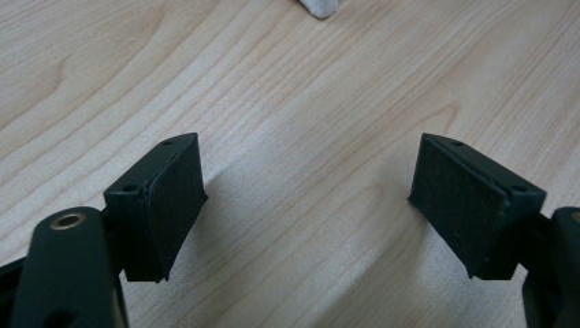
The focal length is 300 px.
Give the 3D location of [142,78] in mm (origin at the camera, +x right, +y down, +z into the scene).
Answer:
(-63, -36, 126)

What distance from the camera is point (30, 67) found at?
0.128 m

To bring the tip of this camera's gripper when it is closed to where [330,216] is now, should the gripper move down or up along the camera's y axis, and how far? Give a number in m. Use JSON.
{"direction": "down", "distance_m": 0.023}

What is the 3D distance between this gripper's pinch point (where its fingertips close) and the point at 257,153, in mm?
18

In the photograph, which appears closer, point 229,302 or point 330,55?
point 229,302

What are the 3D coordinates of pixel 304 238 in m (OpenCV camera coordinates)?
(0.005, 0.025, 0.100)

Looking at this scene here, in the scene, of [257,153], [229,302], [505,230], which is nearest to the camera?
[505,230]

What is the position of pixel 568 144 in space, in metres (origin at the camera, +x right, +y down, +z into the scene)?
(0.109, -0.008, 0.115)

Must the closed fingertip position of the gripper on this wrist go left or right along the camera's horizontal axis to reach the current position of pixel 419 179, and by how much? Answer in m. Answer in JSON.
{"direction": "right", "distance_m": 0.036}

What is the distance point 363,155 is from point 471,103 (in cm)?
5.3

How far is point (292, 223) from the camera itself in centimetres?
10.2

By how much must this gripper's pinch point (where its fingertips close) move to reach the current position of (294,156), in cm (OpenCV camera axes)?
(-0.3, 0.2, 0.4)

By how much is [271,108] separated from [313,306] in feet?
0.243

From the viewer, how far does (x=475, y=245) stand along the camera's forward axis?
72mm

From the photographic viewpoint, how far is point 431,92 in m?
0.124

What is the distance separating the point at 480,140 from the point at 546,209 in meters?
0.032

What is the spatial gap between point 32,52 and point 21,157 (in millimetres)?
53

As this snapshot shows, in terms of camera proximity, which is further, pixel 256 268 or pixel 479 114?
pixel 479 114

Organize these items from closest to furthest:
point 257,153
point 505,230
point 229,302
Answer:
point 505,230, point 229,302, point 257,153

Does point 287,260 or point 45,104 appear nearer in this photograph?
point 287,260

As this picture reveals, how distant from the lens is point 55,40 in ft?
0.440

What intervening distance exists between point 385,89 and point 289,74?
0.041m

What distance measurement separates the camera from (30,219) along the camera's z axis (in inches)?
4.00

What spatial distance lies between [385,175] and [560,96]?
0.285 feet

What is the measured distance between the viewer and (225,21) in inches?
5.50

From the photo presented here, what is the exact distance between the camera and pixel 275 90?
0.124m

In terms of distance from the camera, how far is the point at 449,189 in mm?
80
